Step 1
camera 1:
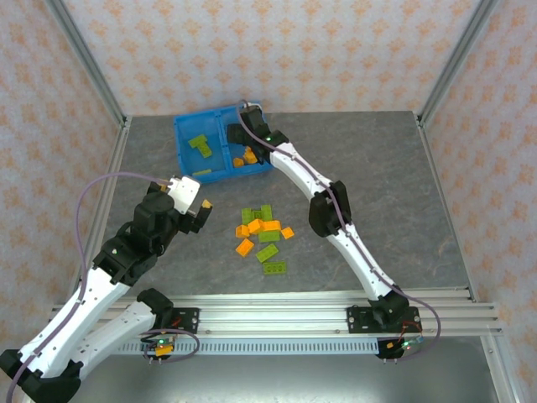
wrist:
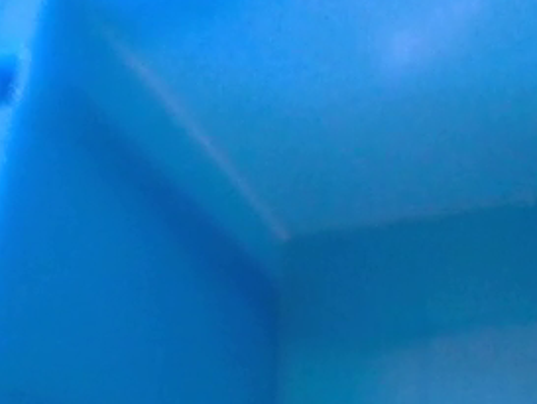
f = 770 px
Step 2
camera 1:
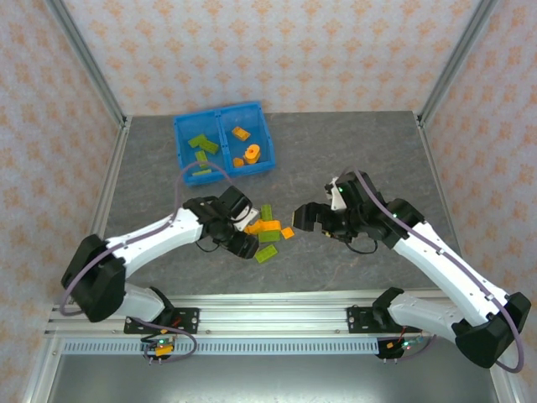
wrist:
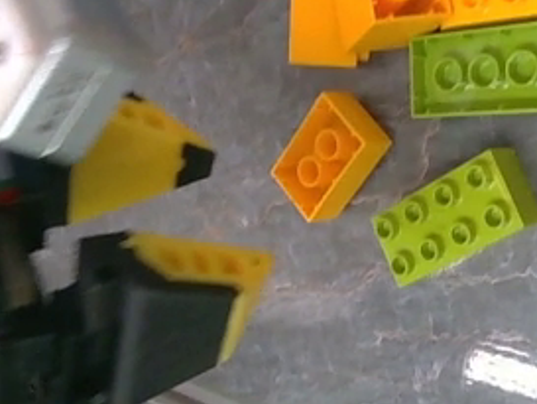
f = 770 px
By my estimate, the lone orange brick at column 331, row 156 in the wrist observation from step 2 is 33 cm from the camera.
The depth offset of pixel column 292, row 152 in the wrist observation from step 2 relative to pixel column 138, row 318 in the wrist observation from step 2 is 11 cm.
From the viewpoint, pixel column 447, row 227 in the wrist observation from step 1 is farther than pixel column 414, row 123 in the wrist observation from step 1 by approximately 3 cm.
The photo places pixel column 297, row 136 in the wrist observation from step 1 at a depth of 19 cm.
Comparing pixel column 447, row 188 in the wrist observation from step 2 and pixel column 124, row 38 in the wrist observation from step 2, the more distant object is pixel column 447, row 188 in the wrist observation from step 2.
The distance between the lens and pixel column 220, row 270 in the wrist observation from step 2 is 25 cm.
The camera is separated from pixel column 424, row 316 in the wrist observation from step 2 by 33 cm.
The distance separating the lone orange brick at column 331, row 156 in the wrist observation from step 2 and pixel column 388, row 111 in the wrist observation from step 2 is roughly 3 cm.
